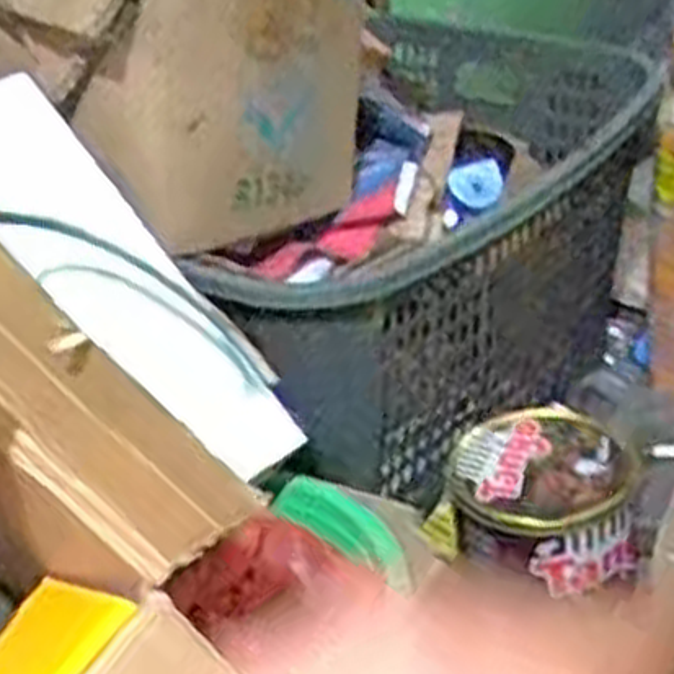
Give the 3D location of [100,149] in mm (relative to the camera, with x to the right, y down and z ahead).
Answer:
(-176, -140, 929)

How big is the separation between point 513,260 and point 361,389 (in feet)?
0.618

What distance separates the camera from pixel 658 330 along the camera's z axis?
1147 millimetres

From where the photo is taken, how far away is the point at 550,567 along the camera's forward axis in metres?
0.941

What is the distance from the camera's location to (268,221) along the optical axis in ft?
3.199

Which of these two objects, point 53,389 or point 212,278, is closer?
point 53,389

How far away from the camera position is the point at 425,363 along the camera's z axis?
3.325 ft

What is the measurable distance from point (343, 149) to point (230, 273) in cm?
17.4

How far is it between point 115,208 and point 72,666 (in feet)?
1.258

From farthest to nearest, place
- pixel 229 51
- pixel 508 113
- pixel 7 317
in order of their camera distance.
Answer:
pixel 508 113, pixel 229 51, pixel 7 317

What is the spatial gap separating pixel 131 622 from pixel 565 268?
2.236ft

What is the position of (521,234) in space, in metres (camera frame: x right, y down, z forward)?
(0.158, -0.088, 1.056)

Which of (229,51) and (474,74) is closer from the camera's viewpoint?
(229,51)

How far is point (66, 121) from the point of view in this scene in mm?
889

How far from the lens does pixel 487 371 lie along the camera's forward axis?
3.556ft

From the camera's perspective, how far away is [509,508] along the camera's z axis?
3.112ft

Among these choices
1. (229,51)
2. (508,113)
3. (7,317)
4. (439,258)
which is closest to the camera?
(7,317)

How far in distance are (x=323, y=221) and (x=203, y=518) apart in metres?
0.494

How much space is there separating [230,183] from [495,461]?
0.992 ft

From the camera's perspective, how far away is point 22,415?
575 mm

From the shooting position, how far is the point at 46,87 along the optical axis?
0.928 m

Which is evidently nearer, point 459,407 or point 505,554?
point 505,554

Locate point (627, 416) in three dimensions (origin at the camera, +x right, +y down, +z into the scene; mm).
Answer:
(288, 79, 1221)
